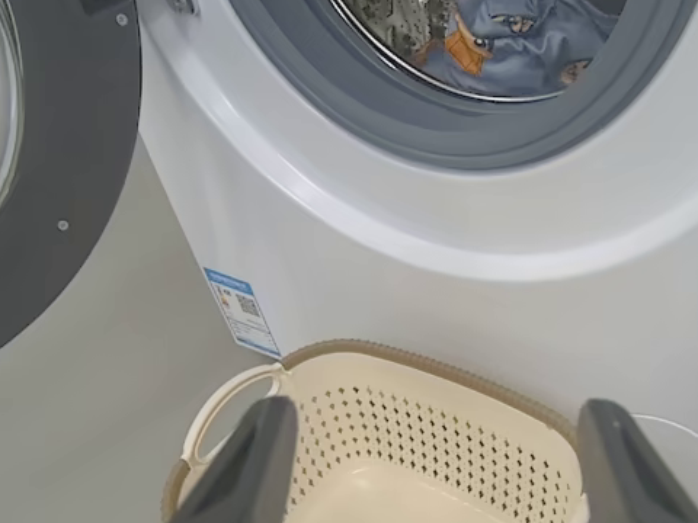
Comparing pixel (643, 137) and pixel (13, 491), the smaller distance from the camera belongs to pixel (643, 137).
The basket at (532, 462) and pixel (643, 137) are 268 mm apart.
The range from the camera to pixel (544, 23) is 524 mm.
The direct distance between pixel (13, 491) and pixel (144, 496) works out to 153 mm.
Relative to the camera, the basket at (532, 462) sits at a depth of 540 mm.
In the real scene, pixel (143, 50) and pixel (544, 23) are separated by 309 mm, point to point.
